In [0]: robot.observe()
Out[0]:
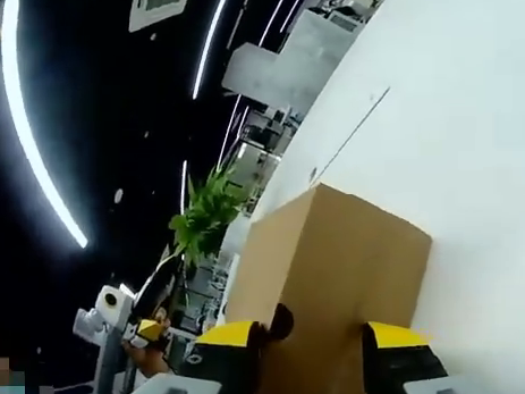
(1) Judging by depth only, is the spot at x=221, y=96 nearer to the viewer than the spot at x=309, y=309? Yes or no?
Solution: no
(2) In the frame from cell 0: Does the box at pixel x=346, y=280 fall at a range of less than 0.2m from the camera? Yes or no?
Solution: yes
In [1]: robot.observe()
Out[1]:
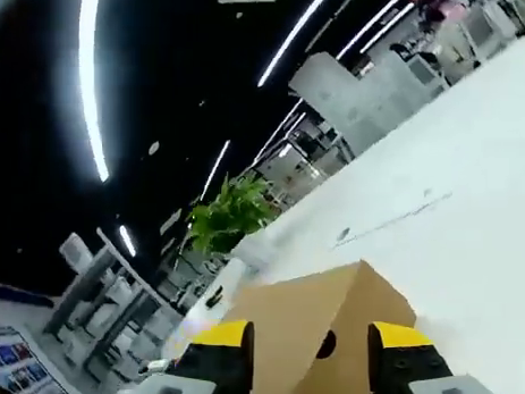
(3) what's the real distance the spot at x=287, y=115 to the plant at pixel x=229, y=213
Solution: 5.077m
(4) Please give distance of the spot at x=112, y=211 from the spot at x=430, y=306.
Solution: 3.954m
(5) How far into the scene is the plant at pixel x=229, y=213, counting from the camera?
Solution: 0.809m
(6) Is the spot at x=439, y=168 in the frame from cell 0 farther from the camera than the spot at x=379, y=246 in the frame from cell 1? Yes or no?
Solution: no
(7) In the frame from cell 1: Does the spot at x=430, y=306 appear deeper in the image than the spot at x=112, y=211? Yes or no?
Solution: no
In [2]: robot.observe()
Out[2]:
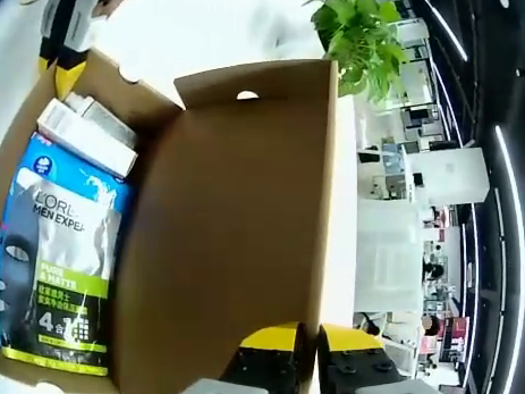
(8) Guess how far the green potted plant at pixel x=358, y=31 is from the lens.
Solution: 0.413m
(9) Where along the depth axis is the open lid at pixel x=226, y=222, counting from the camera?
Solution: 0.175m
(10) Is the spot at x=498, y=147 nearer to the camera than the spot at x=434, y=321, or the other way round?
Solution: the spot at x=434, y=321
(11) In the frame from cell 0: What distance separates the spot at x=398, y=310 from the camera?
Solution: 0.109m
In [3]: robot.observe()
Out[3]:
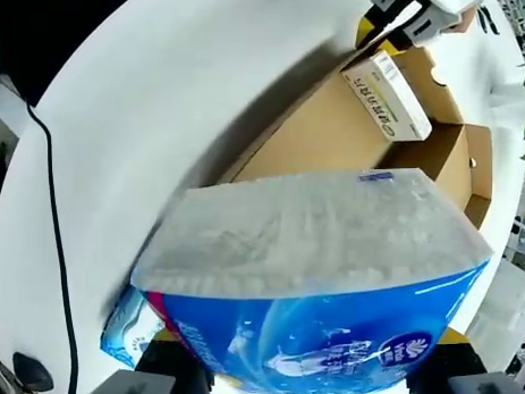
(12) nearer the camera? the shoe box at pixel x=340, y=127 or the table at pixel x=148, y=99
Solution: the table
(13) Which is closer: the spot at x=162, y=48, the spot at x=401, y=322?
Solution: the spot at x=401, y=322
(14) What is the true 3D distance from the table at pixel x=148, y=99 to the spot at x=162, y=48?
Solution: 0.059m
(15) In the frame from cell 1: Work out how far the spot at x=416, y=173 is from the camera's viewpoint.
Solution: 0.396m
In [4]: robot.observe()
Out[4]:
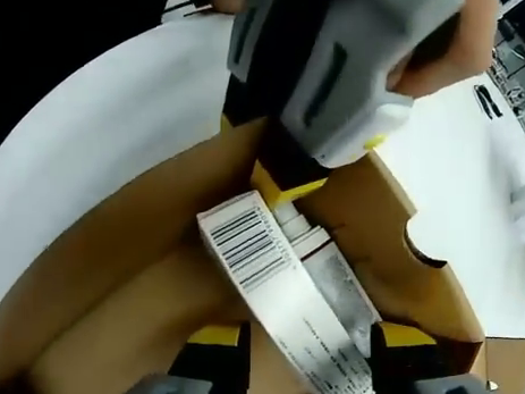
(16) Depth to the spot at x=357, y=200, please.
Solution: 0.108m
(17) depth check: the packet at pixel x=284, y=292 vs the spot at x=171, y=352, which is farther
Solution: the spot at x=171, y=352
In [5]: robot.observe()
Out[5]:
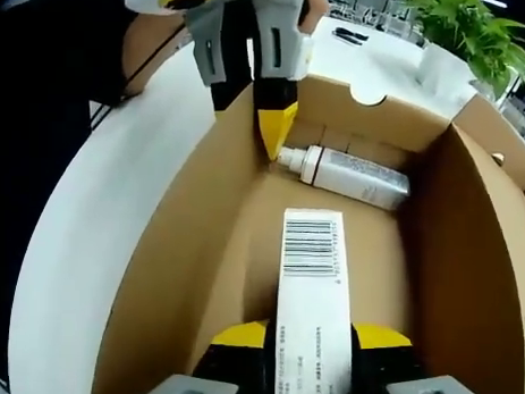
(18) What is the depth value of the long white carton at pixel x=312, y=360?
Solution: 0.070m
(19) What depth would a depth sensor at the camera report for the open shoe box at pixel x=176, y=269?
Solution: 0.096m
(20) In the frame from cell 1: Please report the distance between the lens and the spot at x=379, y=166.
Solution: 0.628m
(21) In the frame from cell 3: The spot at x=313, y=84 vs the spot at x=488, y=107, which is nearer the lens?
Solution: the spot at x=313, y=84
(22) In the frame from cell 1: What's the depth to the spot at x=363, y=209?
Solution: 0.499m
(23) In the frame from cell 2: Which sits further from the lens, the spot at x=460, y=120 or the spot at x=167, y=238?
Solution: the spot at x=460, y=120
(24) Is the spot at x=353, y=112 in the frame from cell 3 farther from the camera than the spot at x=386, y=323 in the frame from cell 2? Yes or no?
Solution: no
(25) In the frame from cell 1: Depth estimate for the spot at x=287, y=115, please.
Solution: 5.441m
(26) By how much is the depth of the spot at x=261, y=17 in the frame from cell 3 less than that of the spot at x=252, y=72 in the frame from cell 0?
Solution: 4.623m
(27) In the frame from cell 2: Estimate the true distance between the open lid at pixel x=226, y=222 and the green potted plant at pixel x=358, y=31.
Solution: 0.515m
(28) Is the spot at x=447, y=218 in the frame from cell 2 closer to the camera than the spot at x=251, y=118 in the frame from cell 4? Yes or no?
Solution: no
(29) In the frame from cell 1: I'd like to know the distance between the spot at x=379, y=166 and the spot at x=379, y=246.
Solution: 0.375m
